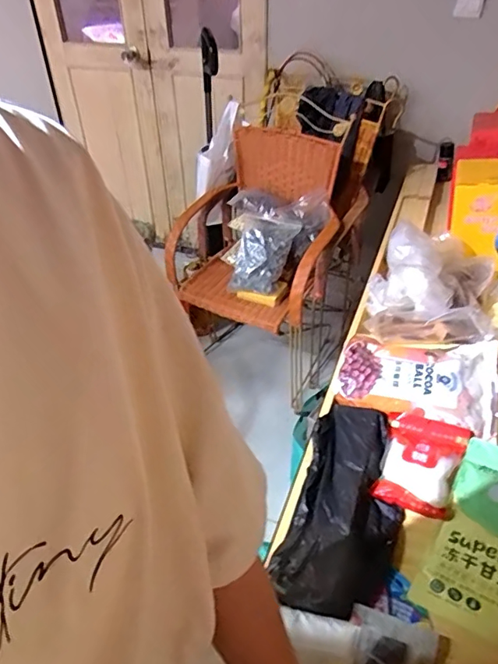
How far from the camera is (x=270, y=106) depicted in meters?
1.932

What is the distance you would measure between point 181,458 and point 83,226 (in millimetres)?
157

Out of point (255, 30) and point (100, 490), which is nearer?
point (100, 490)

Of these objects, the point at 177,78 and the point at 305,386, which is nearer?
the point at 305,386

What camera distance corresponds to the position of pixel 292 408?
182.8 cm

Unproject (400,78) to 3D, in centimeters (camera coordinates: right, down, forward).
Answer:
(59.0, -98.4, 194.5)

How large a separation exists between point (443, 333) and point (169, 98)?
1787 mm

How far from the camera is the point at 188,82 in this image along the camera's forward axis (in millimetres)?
2239

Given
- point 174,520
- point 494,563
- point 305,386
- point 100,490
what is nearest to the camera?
point 100,490

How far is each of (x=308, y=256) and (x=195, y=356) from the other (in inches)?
50.82

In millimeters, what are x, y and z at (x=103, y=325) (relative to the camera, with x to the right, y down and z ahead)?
(-76, -3, 260)

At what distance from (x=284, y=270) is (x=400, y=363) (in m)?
0.766

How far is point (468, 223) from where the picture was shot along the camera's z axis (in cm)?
128.6

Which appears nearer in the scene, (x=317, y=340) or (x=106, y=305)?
(x=106, y=305)

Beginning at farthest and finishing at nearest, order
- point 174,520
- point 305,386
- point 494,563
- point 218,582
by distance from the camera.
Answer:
point 305,386 → point 494,563 → point 218,582 → point 174,520

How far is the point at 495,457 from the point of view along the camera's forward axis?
2.956 ft

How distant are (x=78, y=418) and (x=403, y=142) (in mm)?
2122

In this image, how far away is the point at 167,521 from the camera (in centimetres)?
31.9

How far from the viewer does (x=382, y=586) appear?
0.756 m

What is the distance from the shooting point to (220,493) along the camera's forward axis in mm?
345

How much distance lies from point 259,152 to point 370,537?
1389 mm

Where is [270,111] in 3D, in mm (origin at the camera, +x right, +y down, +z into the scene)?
(85, -856, 1941)

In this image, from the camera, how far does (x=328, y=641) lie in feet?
2.302
